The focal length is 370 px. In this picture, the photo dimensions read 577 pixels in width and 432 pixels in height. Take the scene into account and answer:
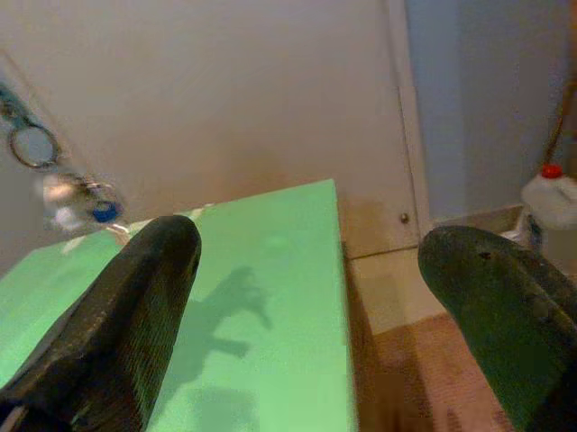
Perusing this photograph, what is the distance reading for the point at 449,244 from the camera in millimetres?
89

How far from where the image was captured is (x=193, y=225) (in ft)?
0.330

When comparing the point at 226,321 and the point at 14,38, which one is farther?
the point at 14,38

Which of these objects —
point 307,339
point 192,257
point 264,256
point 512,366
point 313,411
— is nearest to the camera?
point 512,366

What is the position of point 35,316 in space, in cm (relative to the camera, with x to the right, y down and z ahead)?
(-33.3, 13.6, 47.5)

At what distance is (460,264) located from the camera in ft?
0.277

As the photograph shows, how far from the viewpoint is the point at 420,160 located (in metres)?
0.935

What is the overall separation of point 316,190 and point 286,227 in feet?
0.331

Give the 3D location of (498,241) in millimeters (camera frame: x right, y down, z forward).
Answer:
(46, 6, 80)

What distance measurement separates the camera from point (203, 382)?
1.033ft

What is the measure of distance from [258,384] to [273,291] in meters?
0.105

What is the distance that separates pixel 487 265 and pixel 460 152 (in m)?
0.948

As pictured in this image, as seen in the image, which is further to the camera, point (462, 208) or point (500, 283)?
point (462, 208)

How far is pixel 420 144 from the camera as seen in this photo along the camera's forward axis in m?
0.914

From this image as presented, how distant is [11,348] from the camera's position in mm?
428

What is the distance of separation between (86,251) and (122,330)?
2.030 feet

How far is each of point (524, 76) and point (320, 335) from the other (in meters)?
0.827

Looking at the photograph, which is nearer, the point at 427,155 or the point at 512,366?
the point at 512,366

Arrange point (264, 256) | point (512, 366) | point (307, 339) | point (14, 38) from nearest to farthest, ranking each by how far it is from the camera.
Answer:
point (512, 366) < point (307, 339) < point (264, 256) < point (14, 38)

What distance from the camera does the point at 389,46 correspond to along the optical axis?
81.8cm

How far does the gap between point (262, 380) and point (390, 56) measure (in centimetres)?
77.0

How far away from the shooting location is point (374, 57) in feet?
2.723

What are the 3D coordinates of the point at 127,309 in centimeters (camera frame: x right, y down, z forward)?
(-2.8, 1.7, 6.3)
